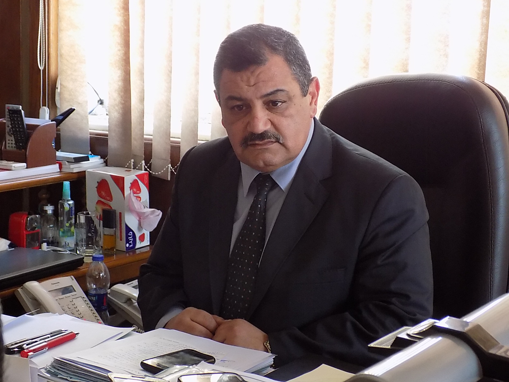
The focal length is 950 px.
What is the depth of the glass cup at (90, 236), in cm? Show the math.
Opposite edges: (87, 211), (87, 256)
Real span ≈ 13.0 cm
Span in the image = 256 - 211 = 45 px
Depth = focal length * real span / span in the image = 950 * 13.0 / 45 = 274.4 cm
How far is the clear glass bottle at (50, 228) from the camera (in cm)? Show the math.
Opposite edges: (49, 204), (49, 246)
Real span ≈ 12.1 cm
Span in the image = 246 - 204 = 42 px
Depth = focal length * real span / span in the image = 950 * 12.1 / 42 = 273.7 cm
